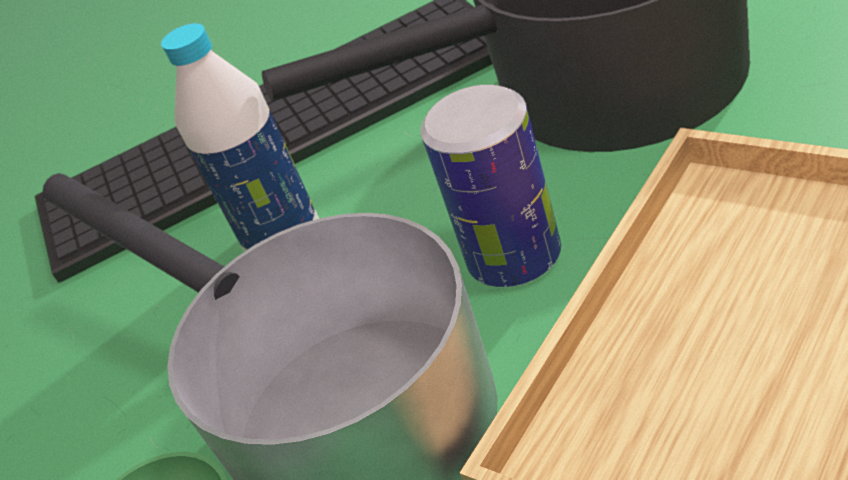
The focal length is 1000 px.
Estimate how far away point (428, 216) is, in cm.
74.0
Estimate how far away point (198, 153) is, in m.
0.686
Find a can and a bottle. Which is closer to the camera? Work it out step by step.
Can: pixel (493, 184), depth ~ 59.9 cm
Bottle: pixel (234, 141), depth ~ 67.7 cm
Compare the depths: 59.9 < 67.7
Closer: can
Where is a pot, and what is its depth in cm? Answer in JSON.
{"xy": [319, 346], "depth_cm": 66.4}
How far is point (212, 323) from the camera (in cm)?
60.1
